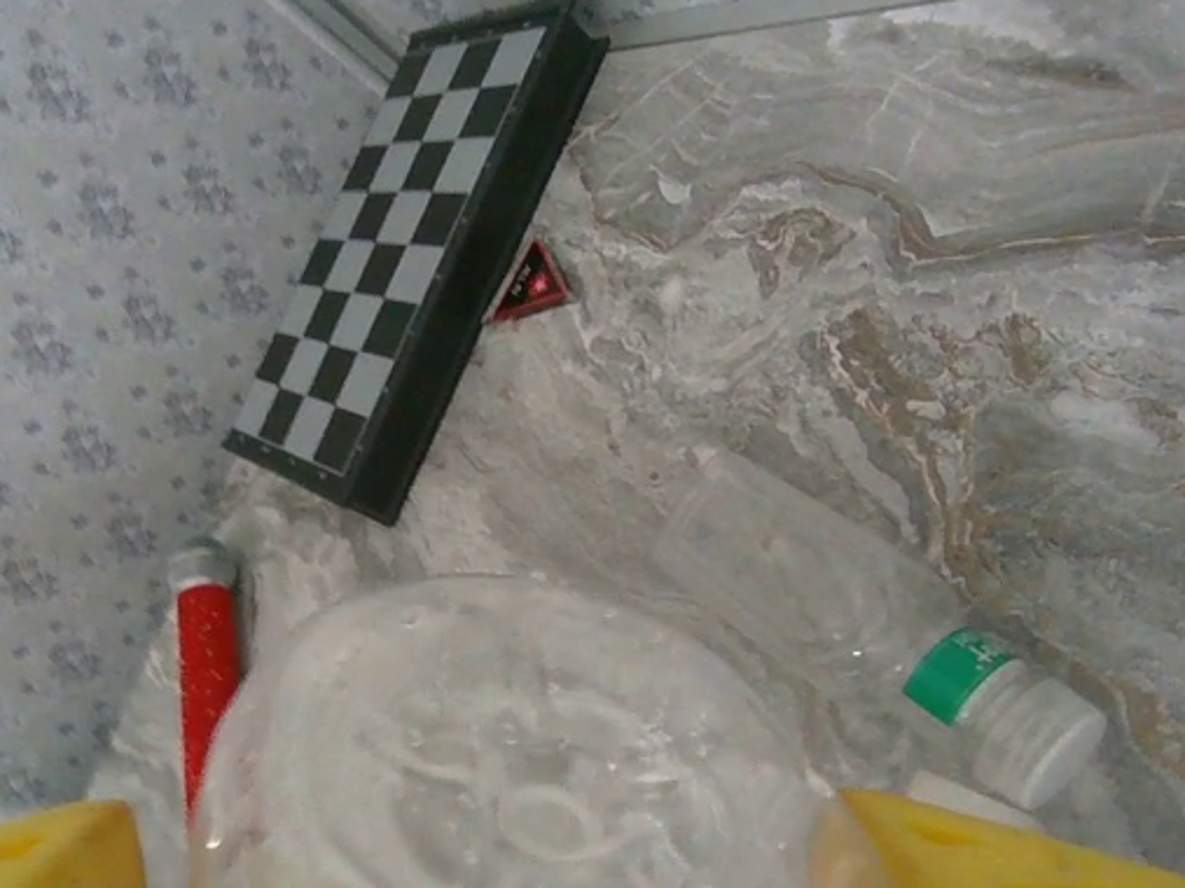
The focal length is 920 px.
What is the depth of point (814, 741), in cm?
36.8
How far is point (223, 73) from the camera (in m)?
0.731
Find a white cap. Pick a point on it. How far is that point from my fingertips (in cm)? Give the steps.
Where the fingertips would meet: pixel (476, 839), depth: about 9.3 cm
White cap: pixel (1041, 739), depth: about 27.6 cm
Forward = object depth - fingertip depth = 27.6 - 9.3 = 18.3 cm
Right of the fingertips: about 17.5 cm
Down from the fingertips: about 4.0 cm
Straight-line distance = sqrt(forward^2 + right^2 + down^2) = sqrt(18.3^2 + 17.5^2 + 4.0^2) = 25.6 cm
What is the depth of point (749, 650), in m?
0.400
